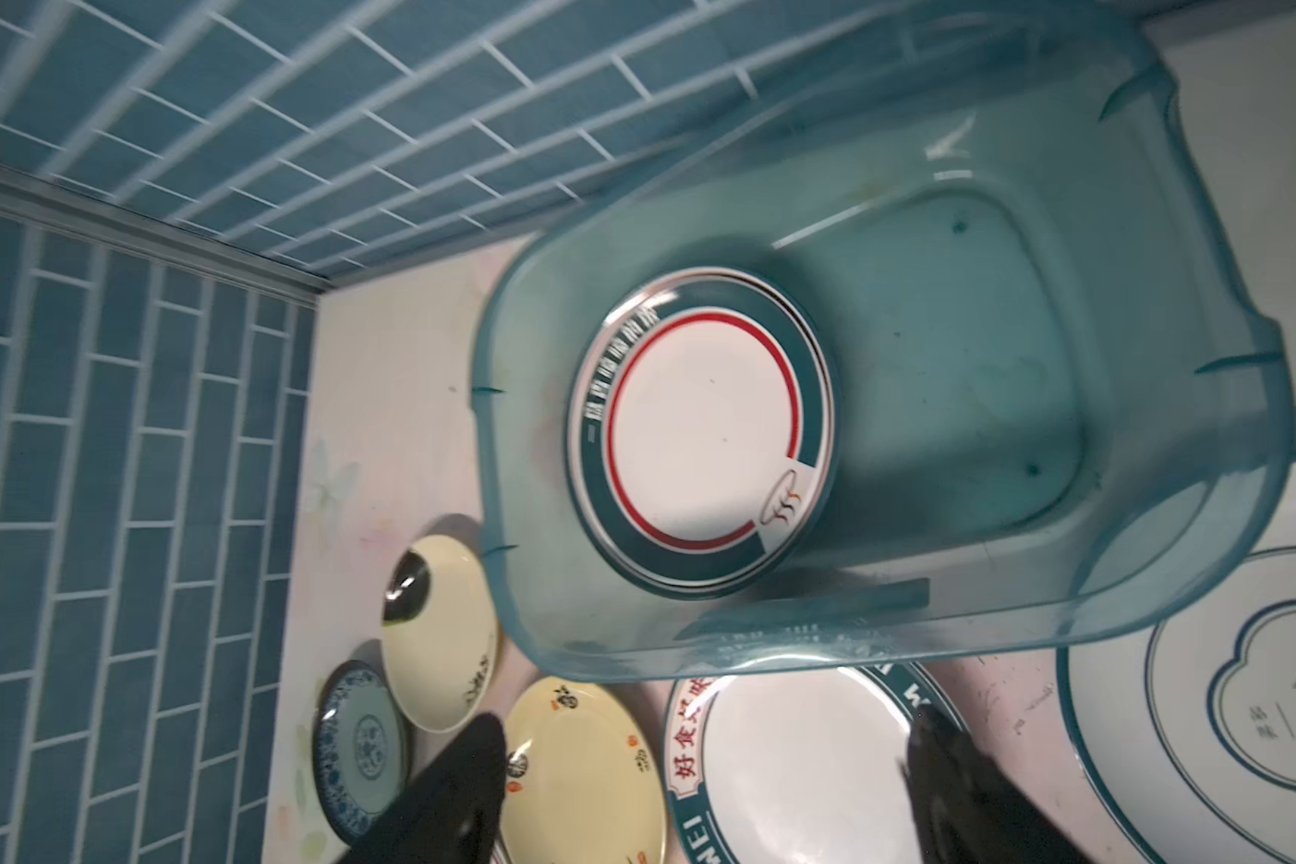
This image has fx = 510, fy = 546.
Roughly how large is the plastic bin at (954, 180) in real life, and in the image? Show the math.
True span ≈ 36.6 cm
Edge pixels: (472, 372), (1244, 290)
Apparent span = √((1244 - 472)² + (372 - 290)²) = 776 px
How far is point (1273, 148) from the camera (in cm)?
22.4
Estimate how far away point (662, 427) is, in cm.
33.4
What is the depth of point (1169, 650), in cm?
22.3
